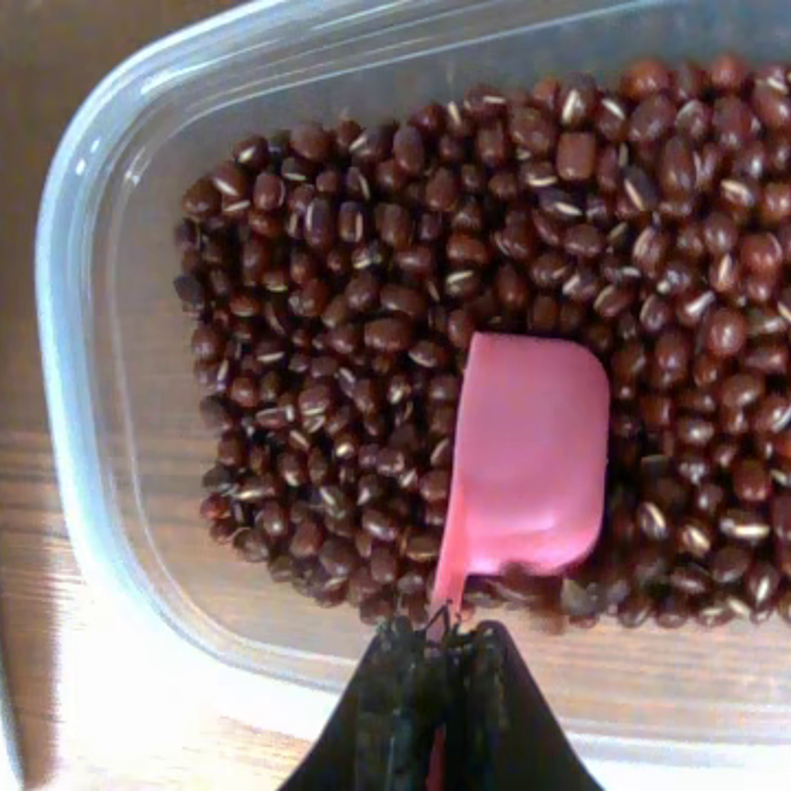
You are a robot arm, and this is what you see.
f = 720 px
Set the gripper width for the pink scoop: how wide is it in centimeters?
2.4 cm

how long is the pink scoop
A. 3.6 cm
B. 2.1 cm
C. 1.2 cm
A

